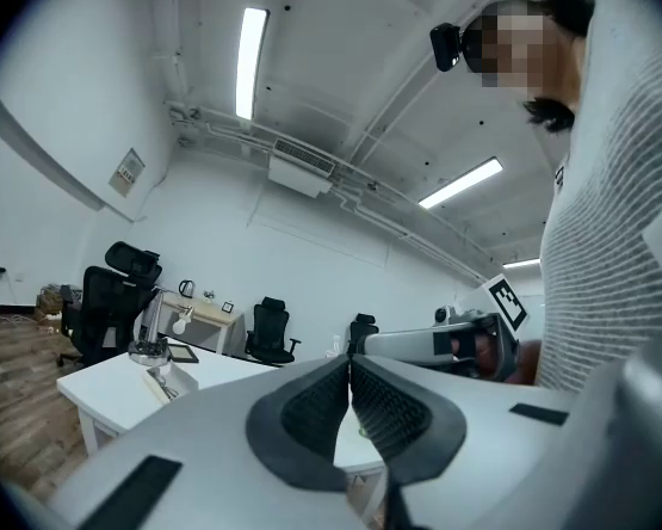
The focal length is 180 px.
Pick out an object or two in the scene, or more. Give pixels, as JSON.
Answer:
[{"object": "wall sign", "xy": [129, 172]}]

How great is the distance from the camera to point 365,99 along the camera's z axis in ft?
5.674

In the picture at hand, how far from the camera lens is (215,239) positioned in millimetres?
2478

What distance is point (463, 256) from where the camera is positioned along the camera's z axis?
13.133ft

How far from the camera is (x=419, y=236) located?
10.133 ft

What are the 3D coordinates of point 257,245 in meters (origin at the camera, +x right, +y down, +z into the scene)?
(-1.144, -0.303, 2.693)

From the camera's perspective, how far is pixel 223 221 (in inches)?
100.68

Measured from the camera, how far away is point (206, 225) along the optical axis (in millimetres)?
2456

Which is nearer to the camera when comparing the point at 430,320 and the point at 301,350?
the point at 301,350

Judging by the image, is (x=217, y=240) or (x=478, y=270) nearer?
(x=217, y=240)

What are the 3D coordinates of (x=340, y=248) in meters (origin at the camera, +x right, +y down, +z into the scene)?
(0.168, -0.288, 3.190)

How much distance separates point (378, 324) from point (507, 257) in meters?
4.229

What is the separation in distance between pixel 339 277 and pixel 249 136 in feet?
8.721

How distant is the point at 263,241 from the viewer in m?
2.734

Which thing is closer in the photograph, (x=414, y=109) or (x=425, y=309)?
(x=414, y=109)

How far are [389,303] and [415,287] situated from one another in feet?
2.706

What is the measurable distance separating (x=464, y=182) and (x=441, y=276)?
301.9 centimetres

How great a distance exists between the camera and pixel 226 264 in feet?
8.154
